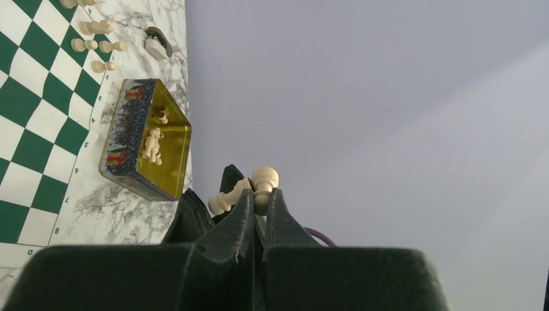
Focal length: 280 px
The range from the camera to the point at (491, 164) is 0.71 metres.
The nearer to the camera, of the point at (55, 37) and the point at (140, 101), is the point at (55, 37).
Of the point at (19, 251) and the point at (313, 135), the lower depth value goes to the point at (19, 251).
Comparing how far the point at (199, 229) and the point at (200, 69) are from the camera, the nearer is the point at (199, 229).
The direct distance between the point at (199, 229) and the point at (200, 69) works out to 0.68 metres.
